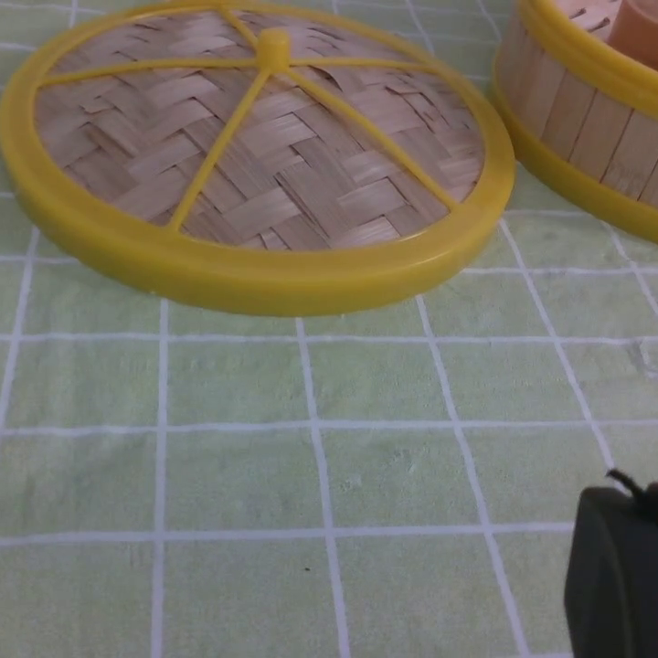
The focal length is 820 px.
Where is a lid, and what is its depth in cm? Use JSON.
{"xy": [254, 131], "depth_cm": 32.5}
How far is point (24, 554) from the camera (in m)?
0.223
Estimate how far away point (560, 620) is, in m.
0.232
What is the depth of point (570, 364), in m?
0.305
